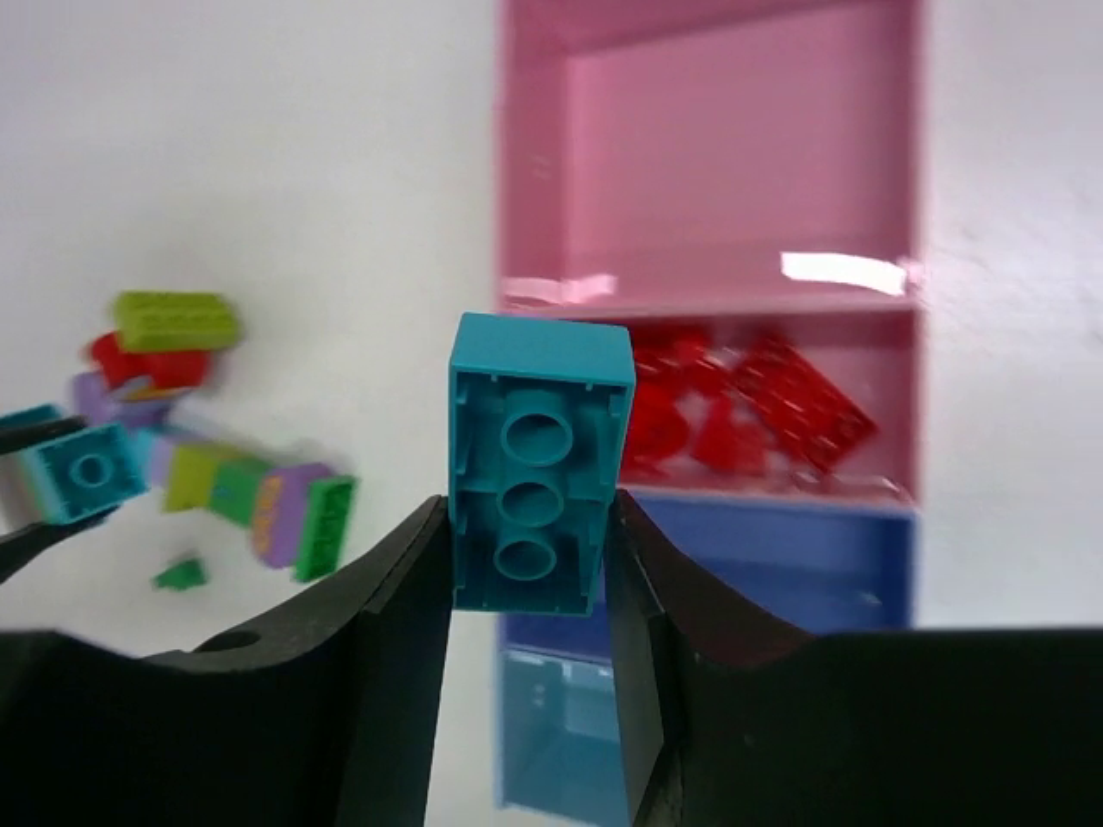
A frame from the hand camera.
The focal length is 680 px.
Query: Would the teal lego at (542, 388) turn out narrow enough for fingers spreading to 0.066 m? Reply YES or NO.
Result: YES
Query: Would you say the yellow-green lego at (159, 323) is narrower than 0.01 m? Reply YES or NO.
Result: NO
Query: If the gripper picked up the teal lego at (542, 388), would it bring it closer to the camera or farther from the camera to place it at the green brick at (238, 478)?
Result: Farther
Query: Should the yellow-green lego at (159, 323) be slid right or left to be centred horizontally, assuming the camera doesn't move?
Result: Right
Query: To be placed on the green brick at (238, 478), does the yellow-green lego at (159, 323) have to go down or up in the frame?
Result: Down
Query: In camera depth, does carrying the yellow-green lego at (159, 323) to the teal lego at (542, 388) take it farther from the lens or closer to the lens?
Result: Closer
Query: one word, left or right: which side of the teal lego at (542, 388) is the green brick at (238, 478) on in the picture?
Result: Left
